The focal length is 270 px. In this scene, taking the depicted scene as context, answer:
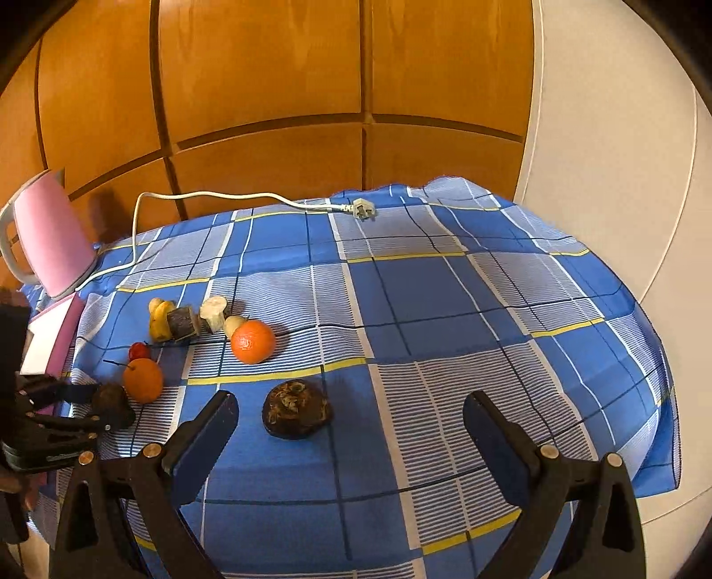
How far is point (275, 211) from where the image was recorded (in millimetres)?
436

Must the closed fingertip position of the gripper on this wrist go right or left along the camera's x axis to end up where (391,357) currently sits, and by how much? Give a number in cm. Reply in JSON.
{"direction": "right", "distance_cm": 3.4}

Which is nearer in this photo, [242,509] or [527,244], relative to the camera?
[242,509]

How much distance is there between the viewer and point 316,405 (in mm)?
178

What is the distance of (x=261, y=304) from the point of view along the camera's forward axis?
28.3 cm

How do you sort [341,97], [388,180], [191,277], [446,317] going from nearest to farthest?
[446,317]
[191,277]
[341,97]
[388,180]

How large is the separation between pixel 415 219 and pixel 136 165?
0.552m

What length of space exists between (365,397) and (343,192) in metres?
0.418

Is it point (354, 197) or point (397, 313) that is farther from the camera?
point (354, 197)

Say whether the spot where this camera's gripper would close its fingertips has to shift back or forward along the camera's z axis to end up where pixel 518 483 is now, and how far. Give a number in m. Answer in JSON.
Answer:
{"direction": "back", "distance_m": 0.072}

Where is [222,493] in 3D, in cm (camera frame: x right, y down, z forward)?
(-8.5, 12.1, 13.8)

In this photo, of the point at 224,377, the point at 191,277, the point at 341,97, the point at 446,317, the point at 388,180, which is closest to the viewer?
the point at 224,377

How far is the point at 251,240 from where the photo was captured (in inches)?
15.00

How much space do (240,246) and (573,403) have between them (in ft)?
1.482

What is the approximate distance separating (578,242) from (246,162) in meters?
0.657

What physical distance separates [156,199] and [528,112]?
837mm

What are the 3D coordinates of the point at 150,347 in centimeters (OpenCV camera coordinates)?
(-21.4, 3.9, 23.5)

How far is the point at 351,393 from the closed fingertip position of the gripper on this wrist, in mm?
76

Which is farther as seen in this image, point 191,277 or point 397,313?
point 191,277

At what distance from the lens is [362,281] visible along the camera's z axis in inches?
12.06

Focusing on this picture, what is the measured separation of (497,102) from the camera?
15.23 inches

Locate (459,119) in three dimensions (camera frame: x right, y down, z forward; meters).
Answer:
(0.218, -0.383, 0.416)

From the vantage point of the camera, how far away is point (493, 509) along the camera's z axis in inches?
5.03

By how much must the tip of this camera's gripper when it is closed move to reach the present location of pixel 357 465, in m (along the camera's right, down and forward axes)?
(0.003, 0.064, 0.030)

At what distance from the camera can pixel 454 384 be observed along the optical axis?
8.12 inches

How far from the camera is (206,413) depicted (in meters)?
0.082

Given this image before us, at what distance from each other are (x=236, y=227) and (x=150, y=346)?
24.7 cm
